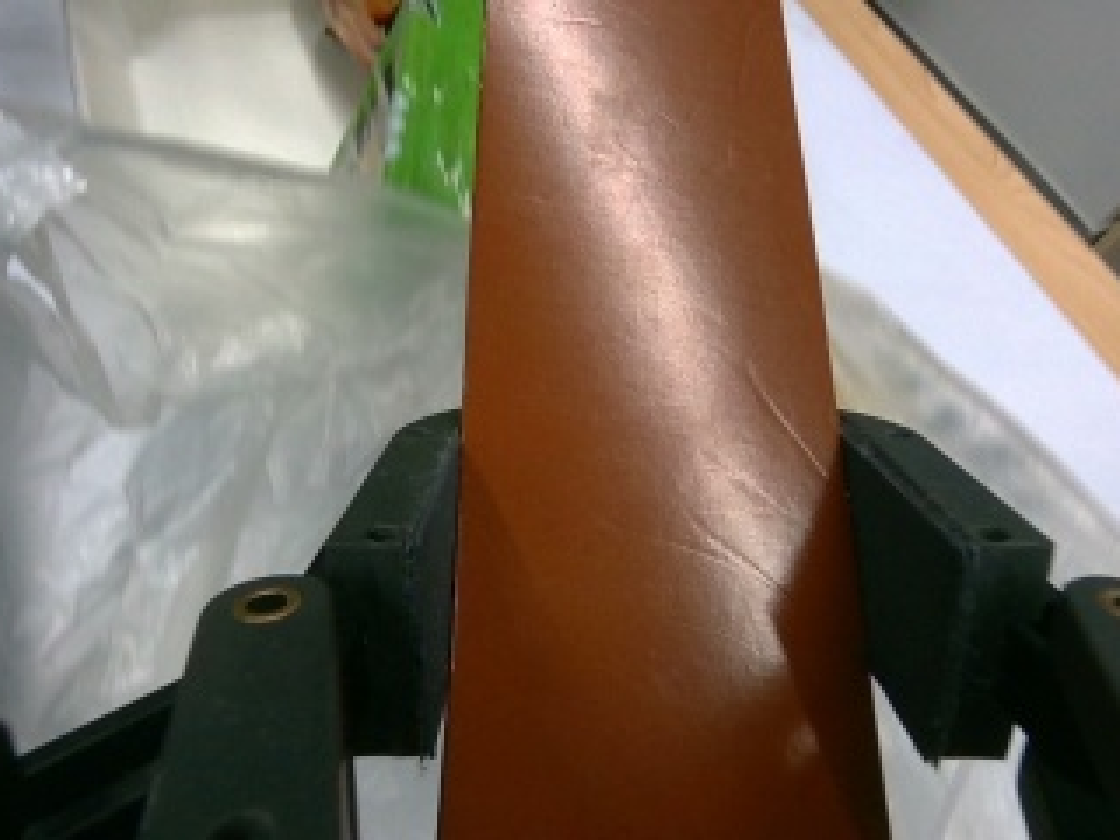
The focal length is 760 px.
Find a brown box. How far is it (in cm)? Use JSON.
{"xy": [649, 351], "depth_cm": 9.6}
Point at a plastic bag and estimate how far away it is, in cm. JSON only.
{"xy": [106, 383], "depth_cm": 27.9}
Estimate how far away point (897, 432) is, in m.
0.096
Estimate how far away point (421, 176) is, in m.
0.211
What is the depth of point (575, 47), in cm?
12.2
